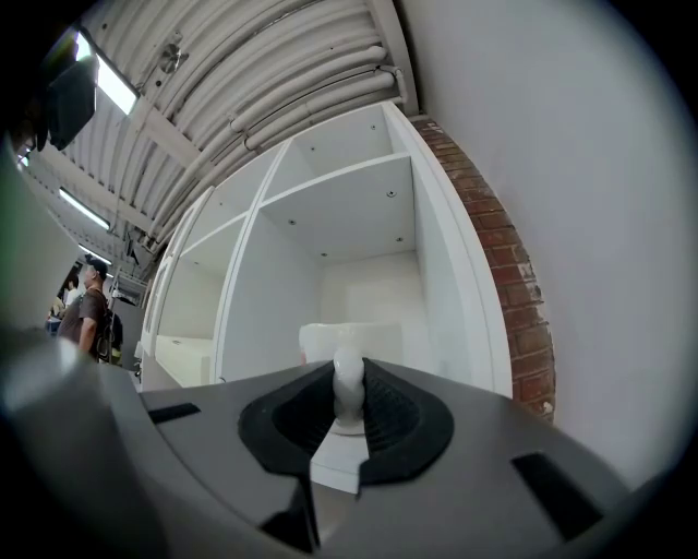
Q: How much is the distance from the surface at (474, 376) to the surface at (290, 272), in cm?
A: ~32.5 cm
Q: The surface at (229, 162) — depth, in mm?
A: ~925 mm
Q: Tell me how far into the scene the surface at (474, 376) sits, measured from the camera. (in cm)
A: ~8.5 cm
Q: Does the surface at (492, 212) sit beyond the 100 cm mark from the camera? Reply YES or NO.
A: NO
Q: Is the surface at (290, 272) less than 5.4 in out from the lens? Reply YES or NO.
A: NO
